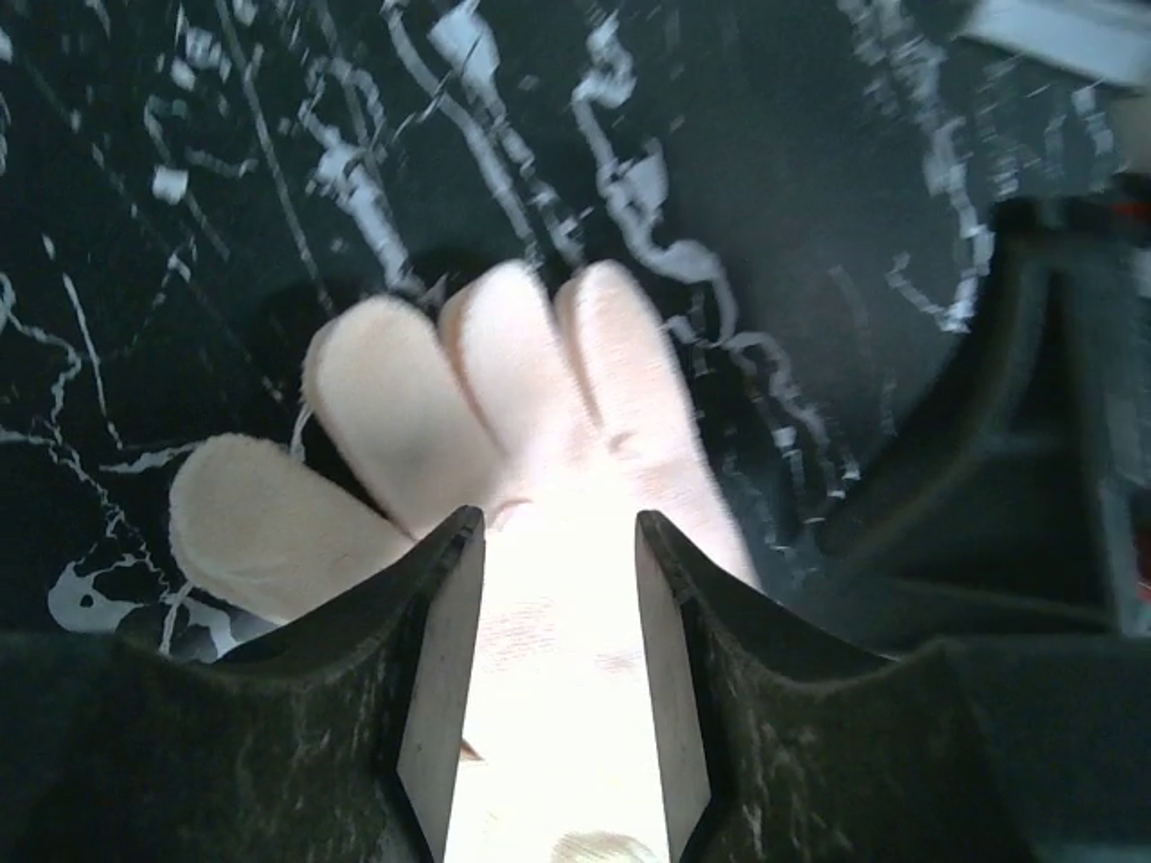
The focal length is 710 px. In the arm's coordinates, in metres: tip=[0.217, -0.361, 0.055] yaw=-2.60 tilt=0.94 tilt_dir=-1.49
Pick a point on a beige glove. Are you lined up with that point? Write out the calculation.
Beige glove: at (545, 421)
Going straight down, the gripper lands at: (495, 506)
Gap right in the picture ≈ 0.014 m
Gap up in the picture ≈ 0.021 m
Picture right, in the arm's axes = (cos(yaw), sin(yaw)) = (cos(-2.60), sin(-2.60)) = (-0.857, -0.516)
Picture up, in the arm's axes = (-sin(yaw), cos(yaw)) = (0.516, -0.857)
Move = gap right * picture right + gap up * picture up = 0.014 * (-0.857, -0.516) + 0.021 * (0.516, -0.857) = (-0.001, -0.025) m
Goal = tip + move = (0.217, -0.361) + (-0.001, -0.025) = (0.216, -0.386) m
Length of the move = sqrt((-0.001)^2 + (-0.025)^2) = 0.025 m
Lined up (within 0.02 m)? 0.025 >= 0.02, so no
